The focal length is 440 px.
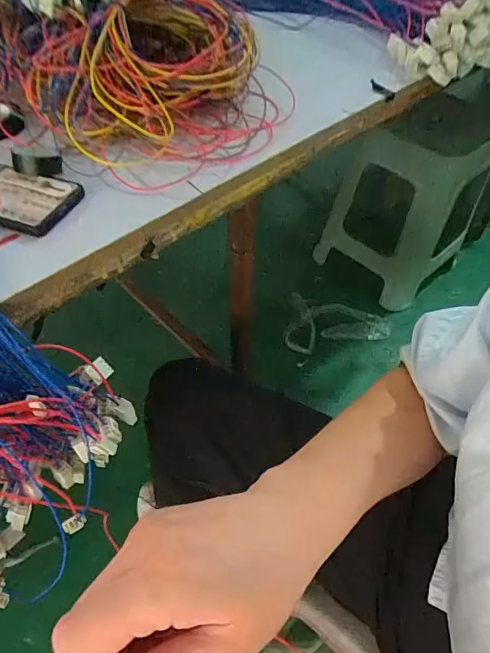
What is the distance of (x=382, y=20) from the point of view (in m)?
0.630

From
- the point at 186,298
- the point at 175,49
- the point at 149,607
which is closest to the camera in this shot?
the point at 149,607

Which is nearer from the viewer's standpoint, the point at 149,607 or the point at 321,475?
the point at 149,607

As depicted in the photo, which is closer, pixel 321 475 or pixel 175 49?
pixel 321 475

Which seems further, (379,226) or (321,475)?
(379,226)

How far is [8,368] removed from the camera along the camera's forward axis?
34.8 centimetres

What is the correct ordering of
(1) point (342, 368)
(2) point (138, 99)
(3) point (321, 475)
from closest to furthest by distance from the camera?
(3) point (321, 475) < (2) point (138, 99) < (1) point (342, 368)

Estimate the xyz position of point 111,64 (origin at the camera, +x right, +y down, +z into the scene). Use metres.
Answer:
(-0.146, -0.281, 0.495)

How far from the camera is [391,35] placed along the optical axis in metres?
0.641

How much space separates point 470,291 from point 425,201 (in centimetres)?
57.5

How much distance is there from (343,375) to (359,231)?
47.3 centimetres

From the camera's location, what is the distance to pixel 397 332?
130.2 cm

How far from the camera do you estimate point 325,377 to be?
1.244 meters

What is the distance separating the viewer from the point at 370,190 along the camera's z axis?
1236 mm

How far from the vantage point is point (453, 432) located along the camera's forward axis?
319 mm

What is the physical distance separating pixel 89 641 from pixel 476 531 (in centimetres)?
22.0

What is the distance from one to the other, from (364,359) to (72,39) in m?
1.025

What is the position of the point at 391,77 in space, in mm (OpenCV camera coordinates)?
(189, -320, 610)

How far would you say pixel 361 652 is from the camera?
0.449 m

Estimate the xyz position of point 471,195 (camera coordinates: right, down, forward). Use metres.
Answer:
(0.598, -0.339, 1.225)

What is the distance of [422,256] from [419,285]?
11.2 cm

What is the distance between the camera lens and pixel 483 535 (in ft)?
0.808

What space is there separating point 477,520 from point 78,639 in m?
0.226
